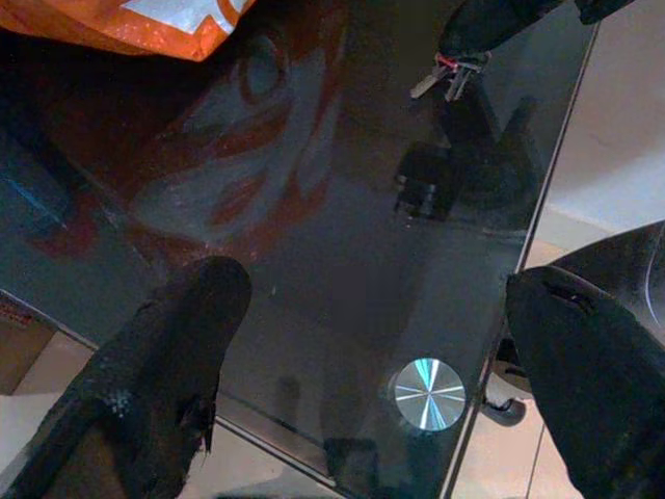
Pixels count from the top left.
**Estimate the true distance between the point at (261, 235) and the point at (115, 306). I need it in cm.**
7.4

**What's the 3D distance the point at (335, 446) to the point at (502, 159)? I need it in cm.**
16.2

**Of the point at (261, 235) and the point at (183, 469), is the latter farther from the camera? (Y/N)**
N

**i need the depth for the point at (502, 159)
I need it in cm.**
21.9

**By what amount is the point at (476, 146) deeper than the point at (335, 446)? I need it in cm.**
5.5

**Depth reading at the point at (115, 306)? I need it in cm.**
19.2

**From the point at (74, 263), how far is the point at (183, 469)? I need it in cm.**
16.7

